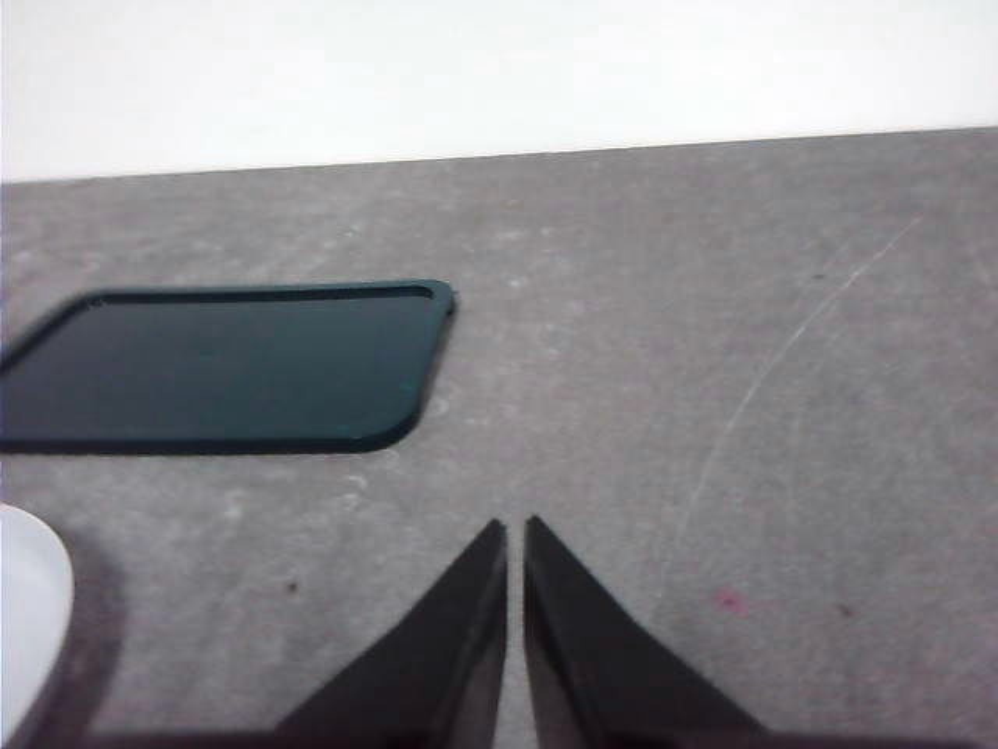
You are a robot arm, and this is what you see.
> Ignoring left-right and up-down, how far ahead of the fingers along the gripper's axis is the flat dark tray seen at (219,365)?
27.1 cm
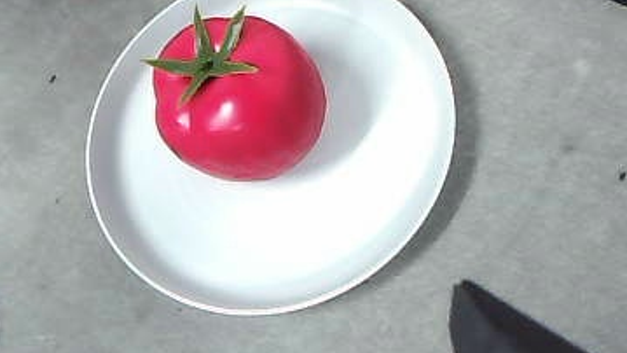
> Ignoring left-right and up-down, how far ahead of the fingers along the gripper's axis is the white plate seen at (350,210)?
22.5 cm
